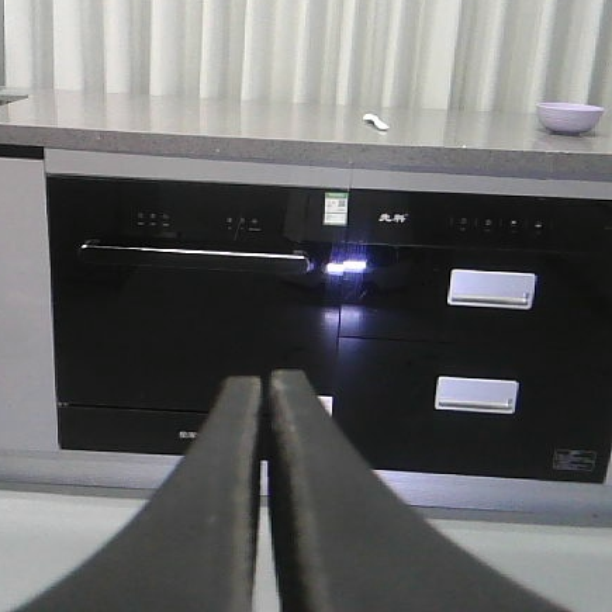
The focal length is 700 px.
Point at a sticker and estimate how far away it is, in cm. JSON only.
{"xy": [567, 460], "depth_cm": 149.7}
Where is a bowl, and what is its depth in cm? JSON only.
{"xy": [562, 118], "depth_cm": 145.3}
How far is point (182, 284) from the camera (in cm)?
139.7
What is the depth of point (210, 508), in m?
0.08
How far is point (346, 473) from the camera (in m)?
0.09
